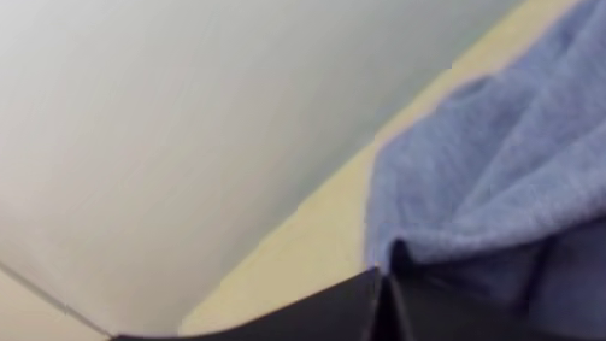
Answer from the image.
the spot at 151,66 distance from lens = 34.9 cm
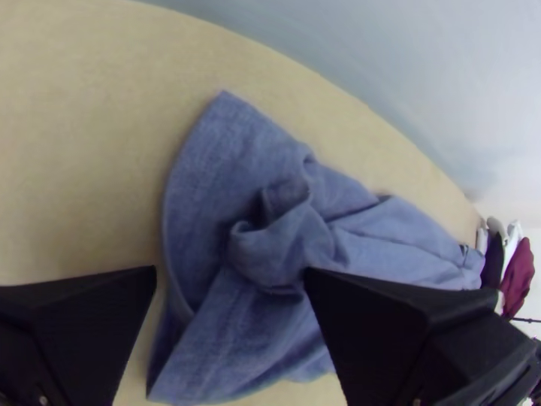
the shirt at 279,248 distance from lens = 11.5 cm
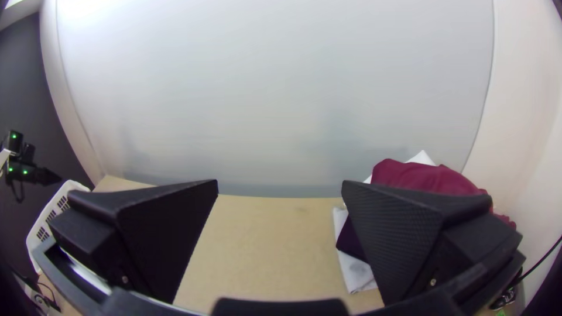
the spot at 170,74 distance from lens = 50.9 cm
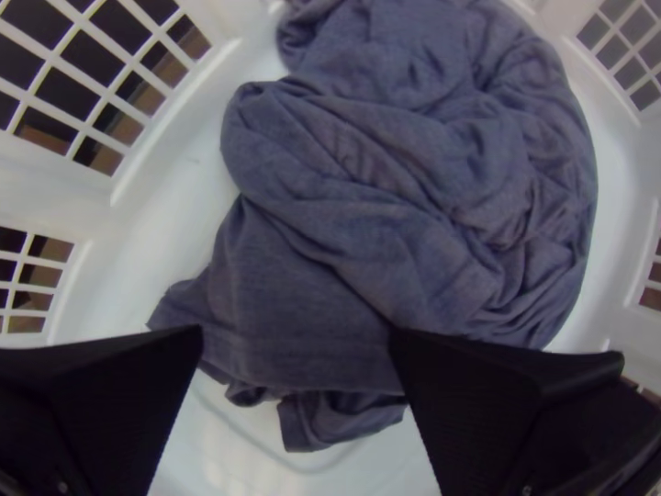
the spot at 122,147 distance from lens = 14.3 cm
